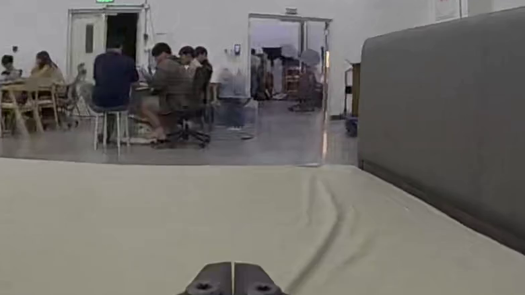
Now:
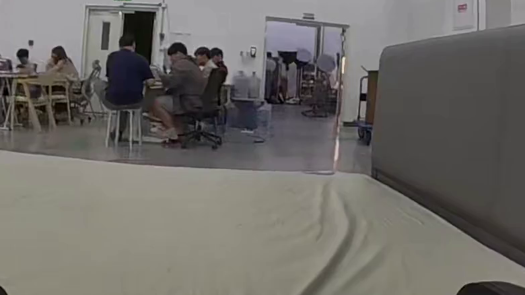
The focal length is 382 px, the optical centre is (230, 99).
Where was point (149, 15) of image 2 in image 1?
[132, 16]
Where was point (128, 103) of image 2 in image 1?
[115, 105]
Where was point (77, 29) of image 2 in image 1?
[61, 34]
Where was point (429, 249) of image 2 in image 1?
[416, 234]
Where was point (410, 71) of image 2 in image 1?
[393, 62]
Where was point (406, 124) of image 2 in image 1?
[389, 114]
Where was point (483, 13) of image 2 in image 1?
[465, 2]
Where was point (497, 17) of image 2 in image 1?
[479, 5]
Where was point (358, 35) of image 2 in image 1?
[341, 28]
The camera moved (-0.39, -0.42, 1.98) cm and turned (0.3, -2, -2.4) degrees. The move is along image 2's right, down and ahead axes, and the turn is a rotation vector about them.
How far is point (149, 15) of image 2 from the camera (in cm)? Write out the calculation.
In image 1: (132, 16)
Lens distortion: small
With the camera's turn undone = (132, 16) rotated by (-0.3, 2, 2.4) degrees = (150, 15)
Parallax in x = 150 − 149 = 1 px, too small to triangulate
Depth by eye ≈ 713.1 cm
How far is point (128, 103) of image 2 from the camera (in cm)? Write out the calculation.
In image 1: (115, 105)
Lens distortion: small
With the camera's turn undone = (115, 105) rotated by (-0.3, 2, 2.4) degrees = (129, 102)
Parallax in x = 129 − 128 = 1 px, too small to triangulate
Depth by eye ≈ 404.2 cm
